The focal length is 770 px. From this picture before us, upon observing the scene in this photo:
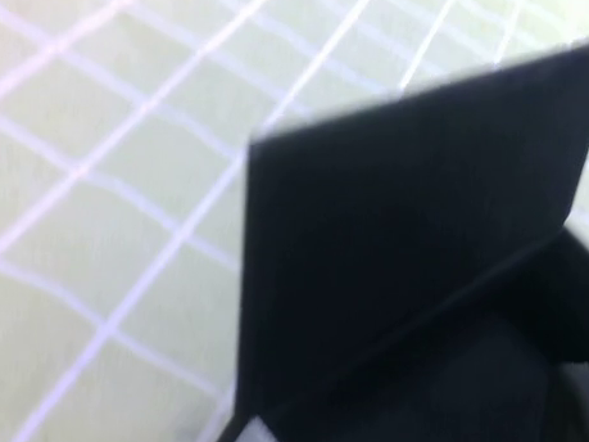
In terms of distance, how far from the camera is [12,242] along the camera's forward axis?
0.23 meters

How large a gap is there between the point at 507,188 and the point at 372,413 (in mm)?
79

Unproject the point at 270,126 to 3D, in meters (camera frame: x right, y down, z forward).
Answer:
(-0.010, -0.038, 0.317)

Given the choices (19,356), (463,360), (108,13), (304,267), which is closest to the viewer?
(304,267)

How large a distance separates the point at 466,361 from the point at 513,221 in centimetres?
5.4

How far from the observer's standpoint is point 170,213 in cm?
26.4

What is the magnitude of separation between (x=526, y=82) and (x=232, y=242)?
0.365 ft

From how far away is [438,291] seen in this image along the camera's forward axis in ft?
0.73

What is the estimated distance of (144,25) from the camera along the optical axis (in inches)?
13.16

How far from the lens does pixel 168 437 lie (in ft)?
0.69

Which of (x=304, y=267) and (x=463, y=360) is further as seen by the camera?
(x=463, y=360)

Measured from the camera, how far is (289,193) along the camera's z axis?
0.15 meters

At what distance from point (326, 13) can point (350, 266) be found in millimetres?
245

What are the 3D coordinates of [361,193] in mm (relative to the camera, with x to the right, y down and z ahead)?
(15, -6, 170)

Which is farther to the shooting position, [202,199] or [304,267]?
[202,199]

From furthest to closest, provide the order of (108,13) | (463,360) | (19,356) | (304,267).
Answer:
(108,13), (463,360), (19,356), (304,267)

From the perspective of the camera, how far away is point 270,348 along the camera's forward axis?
0.17 meters

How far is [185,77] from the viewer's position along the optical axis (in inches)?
12.54

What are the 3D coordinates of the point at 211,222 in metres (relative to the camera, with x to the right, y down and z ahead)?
(-0.029, 0.001, 0.268)

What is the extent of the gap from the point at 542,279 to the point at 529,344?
25mm

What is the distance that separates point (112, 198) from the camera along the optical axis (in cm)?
25.8

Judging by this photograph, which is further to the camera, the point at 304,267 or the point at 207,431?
the point at 207,431

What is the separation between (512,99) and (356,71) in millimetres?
175
